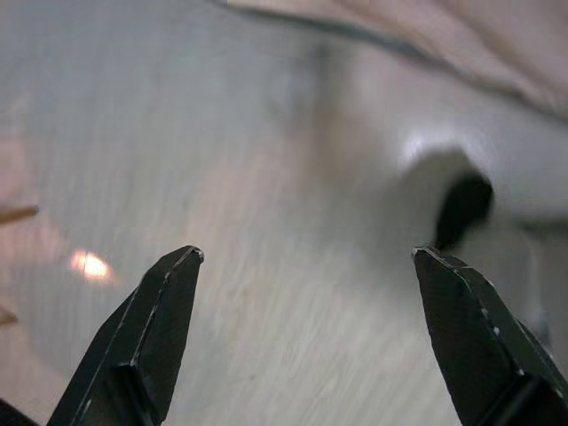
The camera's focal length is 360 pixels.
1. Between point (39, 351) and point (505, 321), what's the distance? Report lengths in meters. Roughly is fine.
1.06
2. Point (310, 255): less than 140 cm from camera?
Yes
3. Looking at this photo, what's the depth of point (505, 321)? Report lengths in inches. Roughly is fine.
3
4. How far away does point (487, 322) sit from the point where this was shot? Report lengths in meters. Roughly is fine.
0.07
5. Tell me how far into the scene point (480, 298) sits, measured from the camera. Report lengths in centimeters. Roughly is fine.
8
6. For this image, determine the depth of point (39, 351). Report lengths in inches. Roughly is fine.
34
